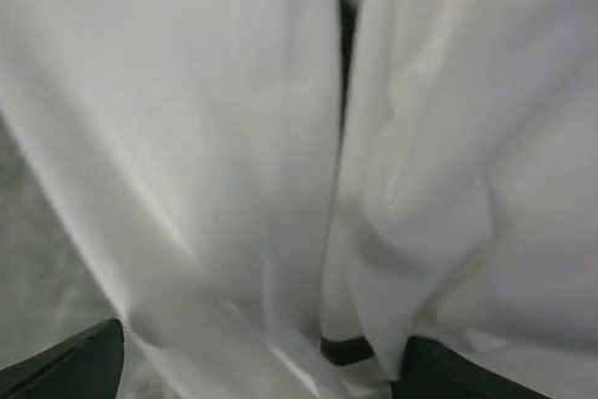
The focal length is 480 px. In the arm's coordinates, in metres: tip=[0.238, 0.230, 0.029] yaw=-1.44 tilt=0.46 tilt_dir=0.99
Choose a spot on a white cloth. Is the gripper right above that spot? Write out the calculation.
White cloth: pixel (168, 107)
Spot straight below the gripper: (260, 319)
Error right in the image ≈ -0.028 m
Error up in the image ≈ 0.063 m
Image right, in the arm's axes = (cos(yaw), sin(yaw)) = (cos(-1.44), sin(-1.44)) = (0.130, -0.991)
Image up, in the arm's axes = (-sin(yaw), cos(yaw)) = (0.991, 0.130)
Move = error right × image right + error up × image up = -0.028 × (0.130, -0.991) + 0.063 × (0.991, 0.130) = (0.059, 0.036) m
Target = tip + move = (0.238, 0.230) + (0.059, 0.036) = (0.297, 0.266) m
Distance to move = √(0.059² + 0.036²) = 0.069 m
Lined up (within 0.02 m)? 0.069 ≥ 0.02, so no
